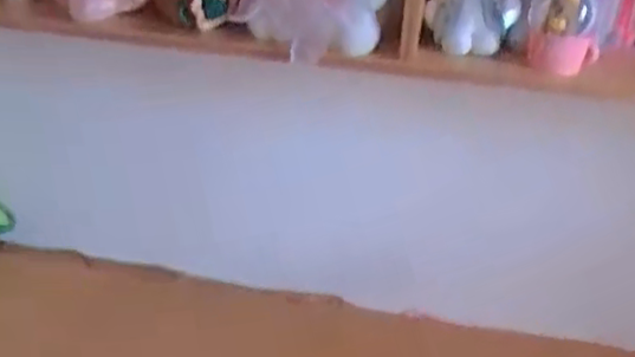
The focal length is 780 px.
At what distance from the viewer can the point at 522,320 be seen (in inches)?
41.10

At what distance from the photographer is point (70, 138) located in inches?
39.95

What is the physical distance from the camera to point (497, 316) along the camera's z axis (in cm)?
105.0

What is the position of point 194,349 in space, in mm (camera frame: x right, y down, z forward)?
(-150, 208, 938)

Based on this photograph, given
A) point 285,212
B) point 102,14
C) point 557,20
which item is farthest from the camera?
point 285,212

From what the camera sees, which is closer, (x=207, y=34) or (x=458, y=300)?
(x=207, y=34)

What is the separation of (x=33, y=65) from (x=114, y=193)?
0.768 feet

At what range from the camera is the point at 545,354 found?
95.0 cm

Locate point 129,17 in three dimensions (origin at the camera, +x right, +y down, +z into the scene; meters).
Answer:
(-0.214, -0.184, 0.885)

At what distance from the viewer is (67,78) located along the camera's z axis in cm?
92.0

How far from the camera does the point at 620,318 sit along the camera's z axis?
98.8 centimetres

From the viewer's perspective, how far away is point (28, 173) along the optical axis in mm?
1081

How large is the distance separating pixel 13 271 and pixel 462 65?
2.278 feet

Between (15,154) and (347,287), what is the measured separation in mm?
498

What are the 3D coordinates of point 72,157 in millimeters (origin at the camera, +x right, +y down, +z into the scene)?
(-332, -28, 1042)

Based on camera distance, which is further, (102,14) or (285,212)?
(285,212)

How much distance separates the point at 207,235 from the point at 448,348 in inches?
14.82

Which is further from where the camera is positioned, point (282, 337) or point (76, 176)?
point (76, 176)

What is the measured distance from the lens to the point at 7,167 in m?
1.080

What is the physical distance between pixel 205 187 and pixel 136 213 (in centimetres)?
13.4

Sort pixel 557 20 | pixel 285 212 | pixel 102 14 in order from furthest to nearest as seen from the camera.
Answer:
pixel 285 212 > pixel 102 14 > pixel 557 20

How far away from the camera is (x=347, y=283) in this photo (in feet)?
3.585

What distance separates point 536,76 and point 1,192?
0.761m
